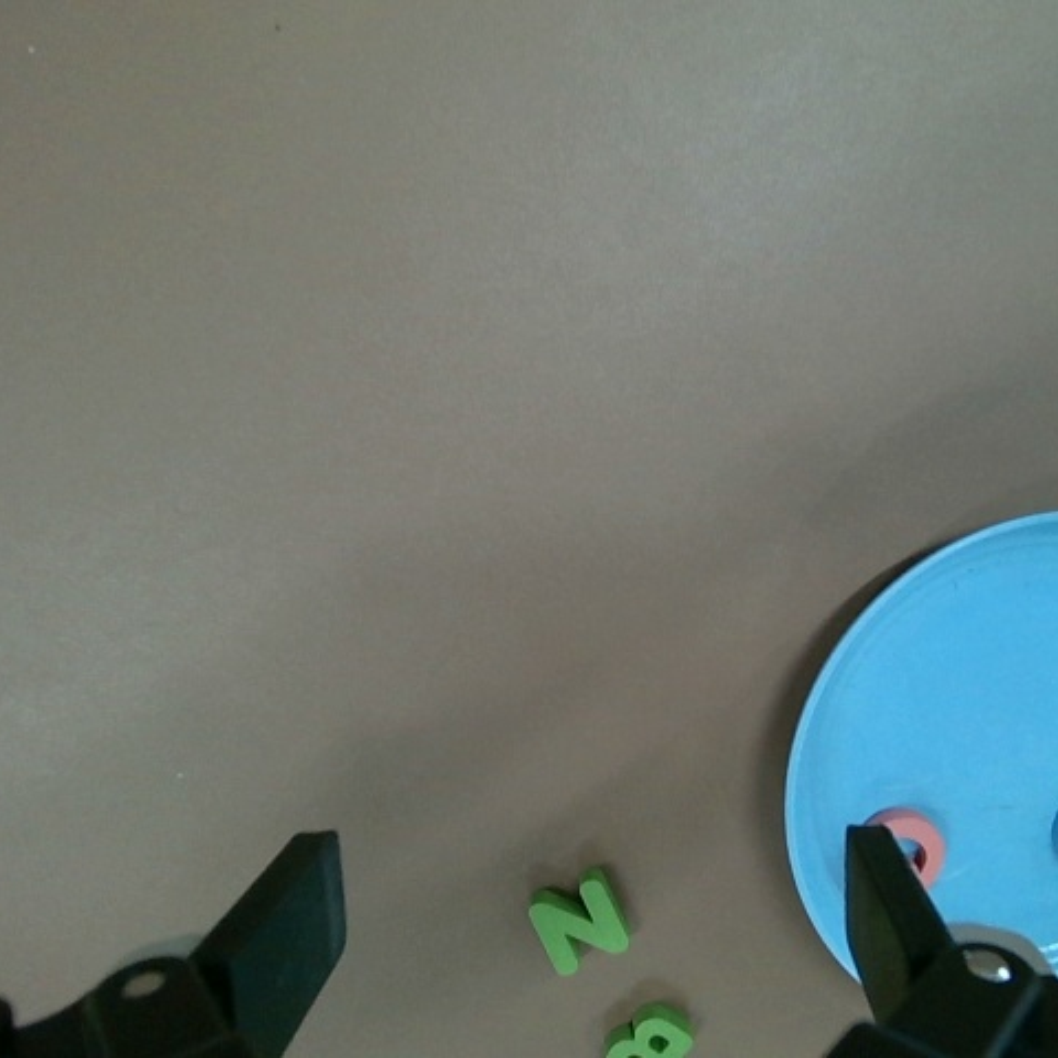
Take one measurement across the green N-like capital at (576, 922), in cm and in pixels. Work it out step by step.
Actual span ~ 3.2 cm
Edge pixels: (539, 938), (621, 905)
Span in the image = sqrt((621 - 539)**2 + (938 - 905)**2) = 88 px
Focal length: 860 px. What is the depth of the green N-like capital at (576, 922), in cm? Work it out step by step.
Depth = focal length * actual span / span in the image = 860 * 3.2 / 88 = 31.3 cm
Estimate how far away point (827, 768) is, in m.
0.310
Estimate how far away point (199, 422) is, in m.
0.283
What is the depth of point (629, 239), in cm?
28.5
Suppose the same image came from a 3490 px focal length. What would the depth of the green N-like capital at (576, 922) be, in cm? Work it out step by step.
Depth = focal length * actual span / span in the image = 3490 * 3.2 / 88 = 126.9 cm
